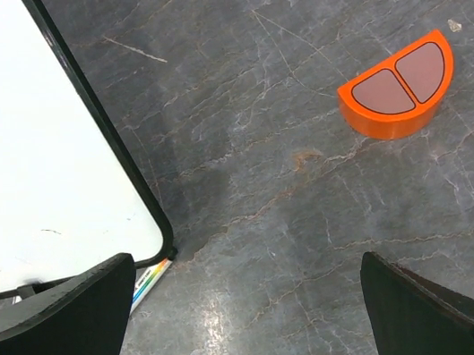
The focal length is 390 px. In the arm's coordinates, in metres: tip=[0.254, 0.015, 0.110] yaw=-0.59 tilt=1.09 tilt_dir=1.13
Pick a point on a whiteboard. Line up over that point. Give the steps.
Whiteboard: pixel (9, 205)
Going straight down, the gripper lands at: (294, 271)
Error right in the picture ≈ -0.153 m
Error up in the picture ≈ 0.037 m
Picture right, in the arm's axes = (cos(yaw), sin(yaw)) = (cos(-0.59), sin(-0.59)) = (0.831, -0.556)
Picture up, in the arm's axes = (-sin(yaw), cos(yaw)) = (0.556, 0.831)
Move = error right * picture right + error up * picture up = -0.153 * (0.831, -0.556) + 0.037 * (0.556, 0.831) = (-0.107, 0.116) m
New position = tip + move = (0.254, 0.015) + (-0.107, 0.116) = (0.147, 0.131) m
Length of the move = sqrt((-0.107)^2 + 0.116^2) = 0.158 m
Lined up already (within 0.02 m)? 0.158 >= 0.02, so no
